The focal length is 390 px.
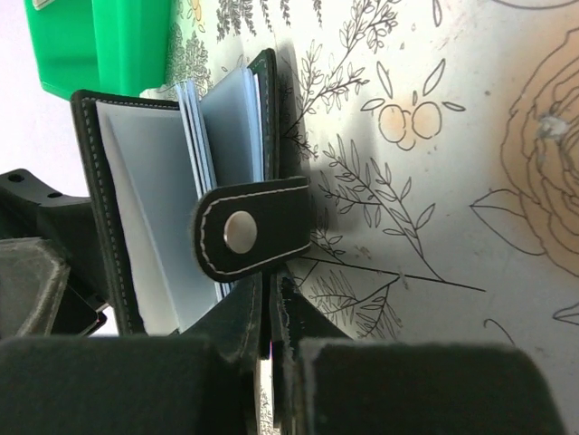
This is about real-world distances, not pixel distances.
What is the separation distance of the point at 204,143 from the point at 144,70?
0.142m

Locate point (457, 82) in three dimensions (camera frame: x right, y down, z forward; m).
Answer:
(0.033, -0.027, 0.080)

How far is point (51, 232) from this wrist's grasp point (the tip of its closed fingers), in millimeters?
122

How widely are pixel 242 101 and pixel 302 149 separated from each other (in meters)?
0.027

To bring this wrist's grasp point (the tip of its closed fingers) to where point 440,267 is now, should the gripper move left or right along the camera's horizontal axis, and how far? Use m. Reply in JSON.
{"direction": "right", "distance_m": 0.043}

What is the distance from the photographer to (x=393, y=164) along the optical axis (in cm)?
10.0

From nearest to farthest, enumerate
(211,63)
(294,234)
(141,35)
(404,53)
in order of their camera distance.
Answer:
(404,53) → (294,234) → (211,63) → (141,35)

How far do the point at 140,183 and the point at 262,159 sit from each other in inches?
1.59

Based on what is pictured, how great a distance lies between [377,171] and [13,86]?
75.4 centimetres

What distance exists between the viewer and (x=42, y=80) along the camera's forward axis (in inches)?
10.00

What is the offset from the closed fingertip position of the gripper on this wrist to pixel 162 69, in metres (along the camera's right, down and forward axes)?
(-0.079, -0.122, 0.116)

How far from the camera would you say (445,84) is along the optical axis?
82 millimetres

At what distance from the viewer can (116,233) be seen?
0.119m

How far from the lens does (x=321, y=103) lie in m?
0.121

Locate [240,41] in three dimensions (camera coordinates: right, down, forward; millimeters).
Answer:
(-20, -72, 160)

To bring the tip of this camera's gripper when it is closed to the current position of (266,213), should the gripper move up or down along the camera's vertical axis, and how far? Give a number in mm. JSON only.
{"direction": "up", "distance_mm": 21}

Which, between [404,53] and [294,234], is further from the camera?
[294,234]

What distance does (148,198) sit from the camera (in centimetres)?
12.5

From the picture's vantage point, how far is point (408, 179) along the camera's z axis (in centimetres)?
9.6

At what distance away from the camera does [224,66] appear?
178 mm

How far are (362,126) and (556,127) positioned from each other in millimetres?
49

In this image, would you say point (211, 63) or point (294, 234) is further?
point (211, 63)

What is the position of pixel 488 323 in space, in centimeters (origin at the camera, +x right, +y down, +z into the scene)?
(4.2, 2.2, 8.4)

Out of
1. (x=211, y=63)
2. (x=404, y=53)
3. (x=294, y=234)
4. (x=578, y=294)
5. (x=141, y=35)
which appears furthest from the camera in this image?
(x=141, y=35)

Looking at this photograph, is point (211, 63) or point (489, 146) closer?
point (489, 146)

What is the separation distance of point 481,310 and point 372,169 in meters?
0.044

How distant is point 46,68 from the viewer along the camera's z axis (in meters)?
0.258
